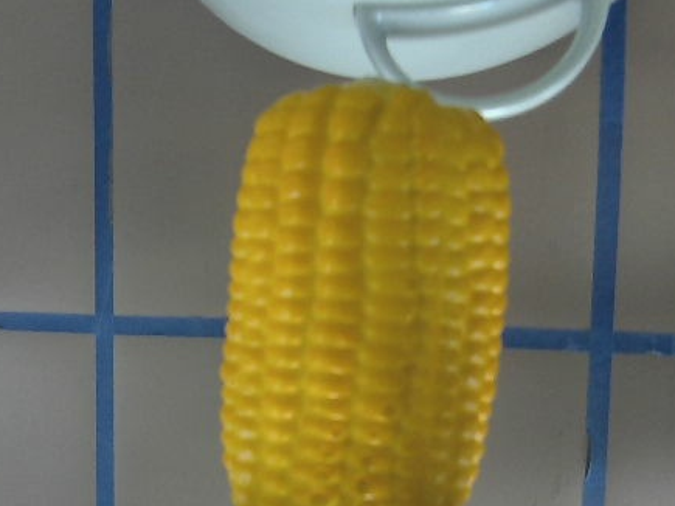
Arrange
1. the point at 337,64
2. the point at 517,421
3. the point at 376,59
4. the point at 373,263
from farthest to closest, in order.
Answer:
the point at 517,421
the point at 337,64
the point at 376,59
the point at 373,263

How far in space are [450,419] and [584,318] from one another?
9.09 inches

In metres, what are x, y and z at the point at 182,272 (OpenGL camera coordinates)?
(-0.077, -0.010, -0.350)

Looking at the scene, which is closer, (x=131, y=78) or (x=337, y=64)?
(x=337, y=64)

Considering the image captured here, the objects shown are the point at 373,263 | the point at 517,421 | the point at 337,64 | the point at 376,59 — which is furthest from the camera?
the point at 517,421

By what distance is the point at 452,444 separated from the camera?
12.3cm

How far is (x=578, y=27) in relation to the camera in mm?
219

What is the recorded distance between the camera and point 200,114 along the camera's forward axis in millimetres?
347

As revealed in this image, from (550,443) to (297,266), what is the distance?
10.07 inches

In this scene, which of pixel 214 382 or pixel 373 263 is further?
pixel 214 382

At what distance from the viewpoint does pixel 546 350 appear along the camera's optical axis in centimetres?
33.6

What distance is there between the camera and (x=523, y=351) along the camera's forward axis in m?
0.337

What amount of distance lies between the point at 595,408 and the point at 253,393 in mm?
254

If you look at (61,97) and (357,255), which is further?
(61,97)

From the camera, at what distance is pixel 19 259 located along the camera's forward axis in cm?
35.8

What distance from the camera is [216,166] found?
0.347 meters

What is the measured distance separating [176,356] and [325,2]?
0.653ft

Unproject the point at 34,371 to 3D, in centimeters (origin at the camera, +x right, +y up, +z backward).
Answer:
(-15.6, -6.1, -35.9)

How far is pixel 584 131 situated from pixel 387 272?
0.243 meters

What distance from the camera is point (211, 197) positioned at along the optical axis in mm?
348

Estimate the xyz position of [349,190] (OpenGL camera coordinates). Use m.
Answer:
(0.002, 0.010, -0.118)

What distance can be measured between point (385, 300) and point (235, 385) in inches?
1.24

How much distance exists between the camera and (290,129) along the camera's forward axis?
4.88 inches
